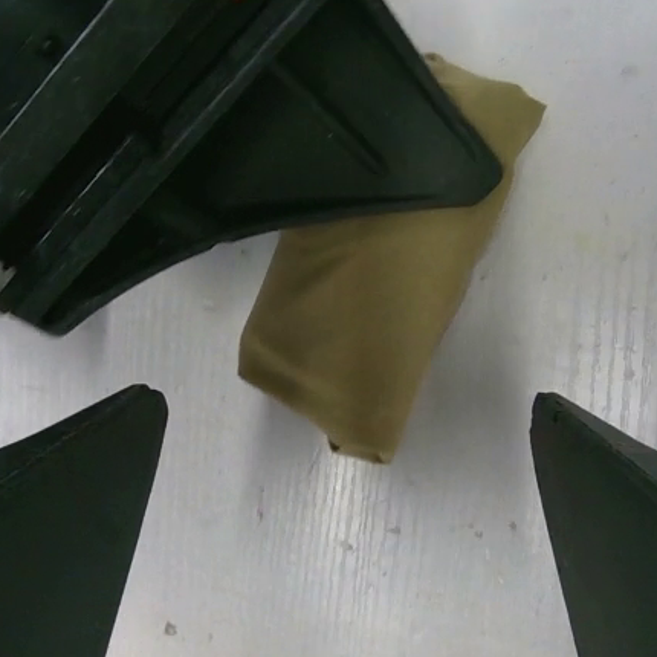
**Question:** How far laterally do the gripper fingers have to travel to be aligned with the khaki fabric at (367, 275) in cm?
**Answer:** Right by 0.5 cm

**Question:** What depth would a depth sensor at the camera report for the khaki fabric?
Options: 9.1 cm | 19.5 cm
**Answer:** 19.5 cm

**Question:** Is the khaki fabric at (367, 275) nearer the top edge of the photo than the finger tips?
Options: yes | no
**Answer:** yes

